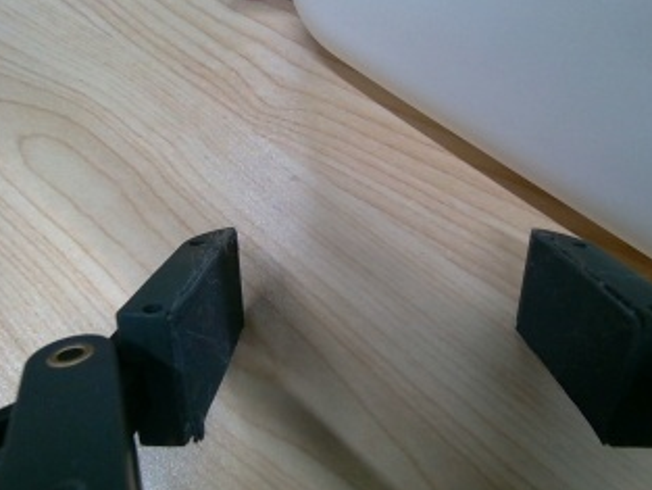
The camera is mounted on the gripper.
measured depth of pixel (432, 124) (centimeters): 13.3
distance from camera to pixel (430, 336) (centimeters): 10.3
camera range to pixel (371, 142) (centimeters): 13.0
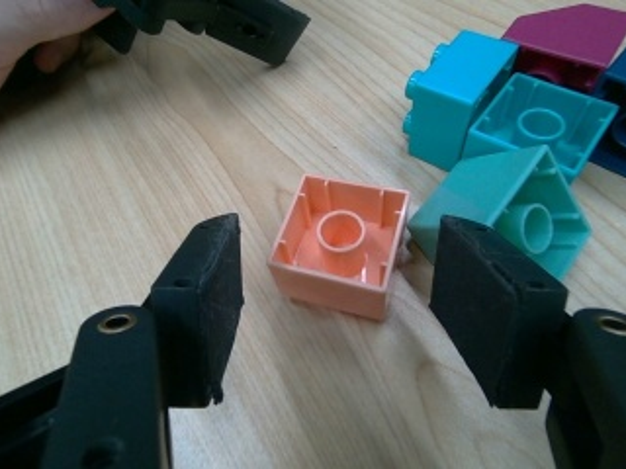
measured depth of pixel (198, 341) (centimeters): 7.2
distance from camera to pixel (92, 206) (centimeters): 16.1
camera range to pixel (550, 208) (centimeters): 11.8
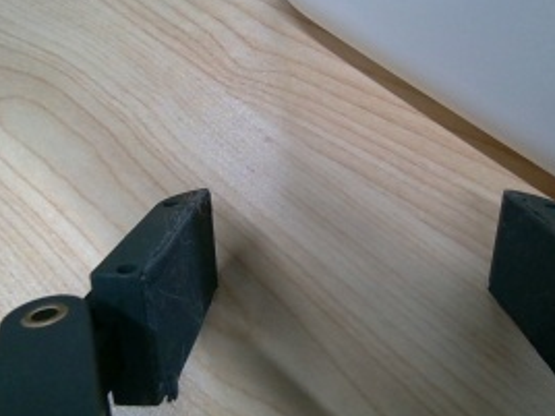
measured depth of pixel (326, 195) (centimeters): 11.5
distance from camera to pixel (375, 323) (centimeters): 9.9
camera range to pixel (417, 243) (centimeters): 10.7
